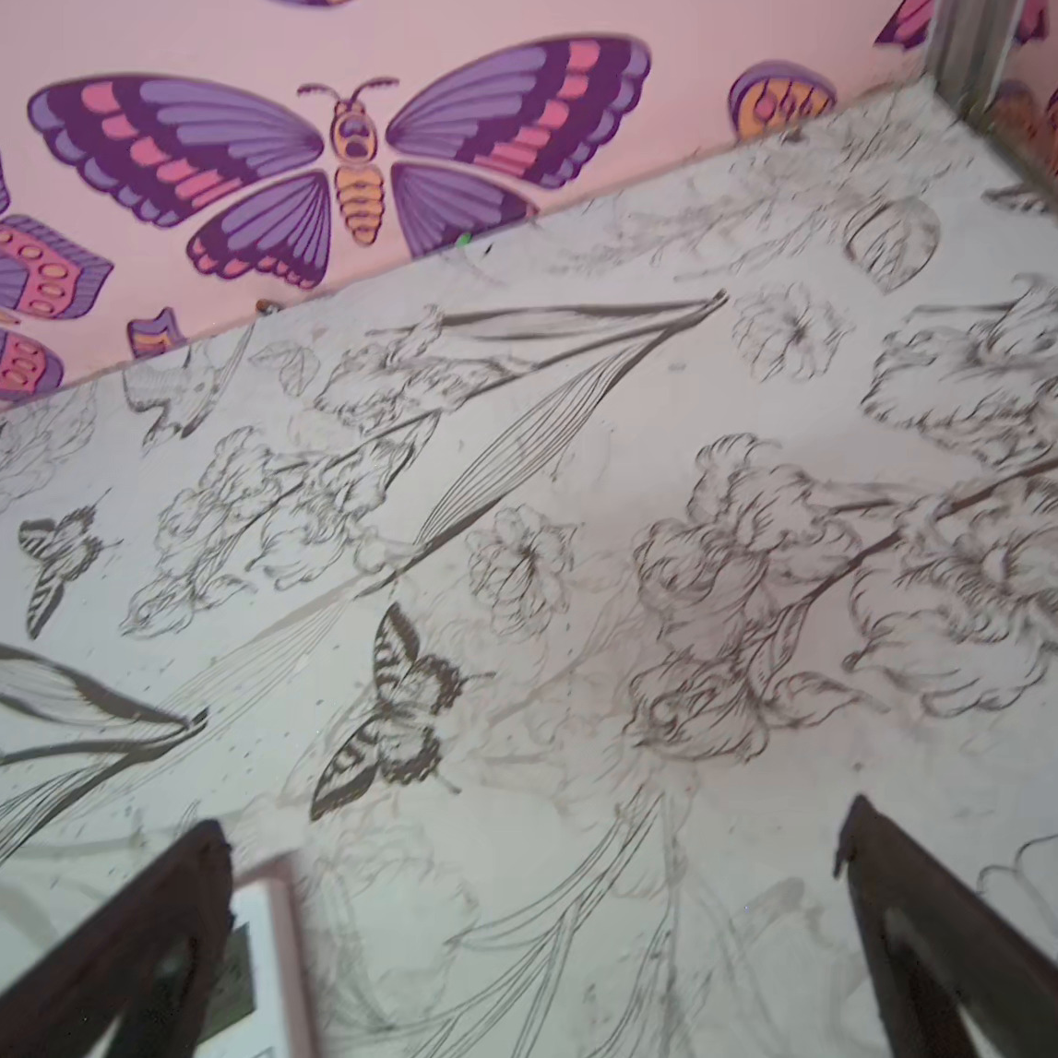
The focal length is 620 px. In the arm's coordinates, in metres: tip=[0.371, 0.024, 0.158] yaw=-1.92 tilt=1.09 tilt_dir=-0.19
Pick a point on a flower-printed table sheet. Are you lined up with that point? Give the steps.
Flower-printed table sheet: at (745, 501)
Going straight down, the gripper lands at: (659, 912)
Gap right in the image ≈ 0.057 m
Gap up in the image ≈ 0.147 m
Image right, in the arm's axes = (cos(yaw), sin(yaw)) = (cos(-1.92), sin(-1.92)) = (-0.342, -0.940)
Image up, in the arm's axes = (-sin(yaw), cos(yaw)) = (0.940, -0.342)
Move = gap right * image right + gap up * image up = 0.057 * (-0.342, -0.940) + 0.147 * (0.940, -0.342) = (0.119, -0.104) m
New position = tip + move = (0.371, 0.024) + (0.119, -0.104) = (0.490, -0.080) m
Length of the move = sqrt(0.119^2 + (-0.104)^2) = 0.158 m
Lined up (within 0.02 m)? 0.158 >= 0.02, so no
